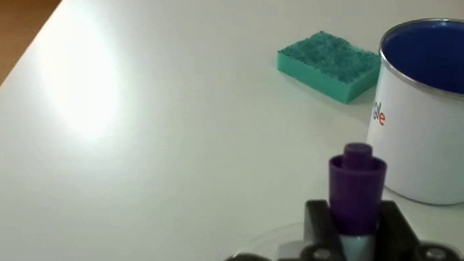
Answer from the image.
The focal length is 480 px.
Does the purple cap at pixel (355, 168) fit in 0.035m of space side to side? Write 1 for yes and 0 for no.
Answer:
1
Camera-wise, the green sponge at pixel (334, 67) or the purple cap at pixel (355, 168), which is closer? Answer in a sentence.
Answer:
Of the green sponge at pixel (334, 67) and the purple cap at pixel (355, 168), the lower depth value goes to the purple cap.
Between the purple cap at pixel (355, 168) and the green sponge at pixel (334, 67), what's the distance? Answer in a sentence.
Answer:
Taking depth into account, the purple cap at pixel (355, 168) and the green sponge at pixel (334, 67) are 0.295m apart.
